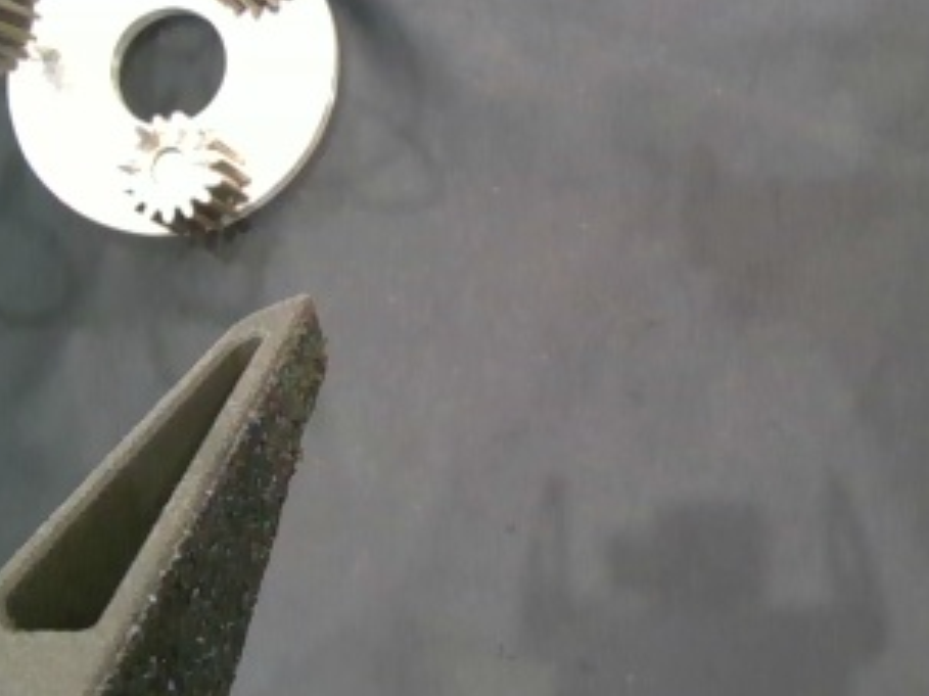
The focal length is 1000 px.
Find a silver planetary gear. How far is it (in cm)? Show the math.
Position in the image: (188, 176)
Endpoints: (151, 220), (213, 136)
Size in pixels = sqrt((213 - 151)^2 + (220 - 136)^2) = 104 px
Actual size ≈ 4.1 cm
Distance = focal length * actual size / size in pixels = 1000 * 4.1 / 104 = 39.4 cm
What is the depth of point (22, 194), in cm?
41.0
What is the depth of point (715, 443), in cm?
37.7
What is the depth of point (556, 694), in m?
0.37
